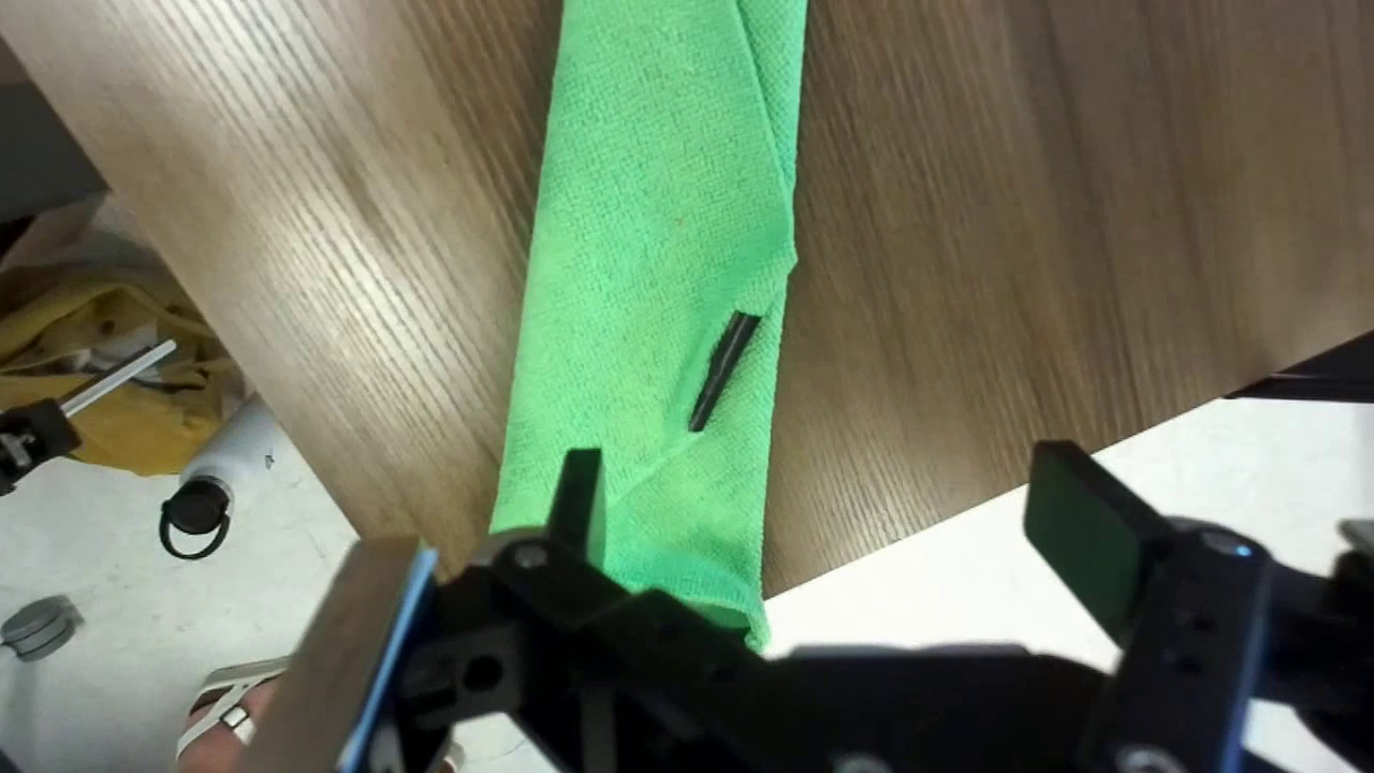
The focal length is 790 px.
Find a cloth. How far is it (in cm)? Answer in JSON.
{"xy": [660, 248], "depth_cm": 27.1}
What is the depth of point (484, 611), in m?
0.111
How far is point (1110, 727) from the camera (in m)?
0.074
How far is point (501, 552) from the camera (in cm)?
11.3
